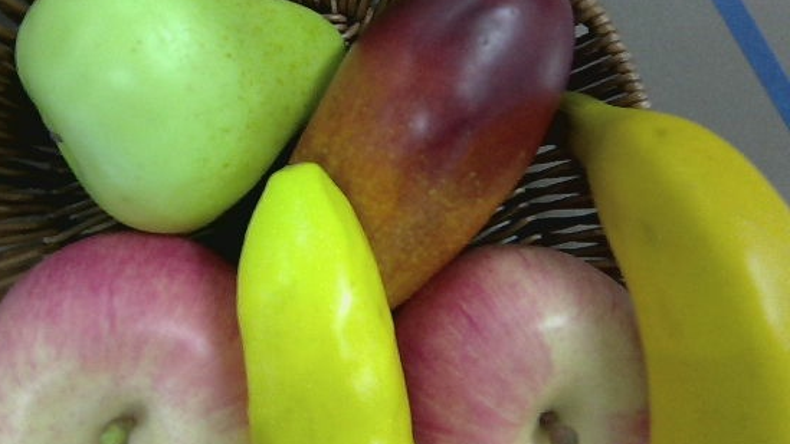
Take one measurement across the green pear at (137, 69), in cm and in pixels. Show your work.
Physical size ≈ 7.3 cm
Opposite edges: (30, 7), (280, 153)
Apparent size = √((280 − 30)² + (153 − 7)²) = 290 px
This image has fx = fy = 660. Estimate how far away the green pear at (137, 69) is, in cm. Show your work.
Distance = focal length × physical size / apparent size = 660 × 7.3 / 290 = 16.6 cm
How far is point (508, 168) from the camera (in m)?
0.171
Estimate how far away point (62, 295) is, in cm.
16.5
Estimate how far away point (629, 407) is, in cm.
16.1
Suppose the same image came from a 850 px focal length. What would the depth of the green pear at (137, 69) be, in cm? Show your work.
Distance = focal length × physical size / apparent size = 850 × 7.3 / 290 = 21.4 cm
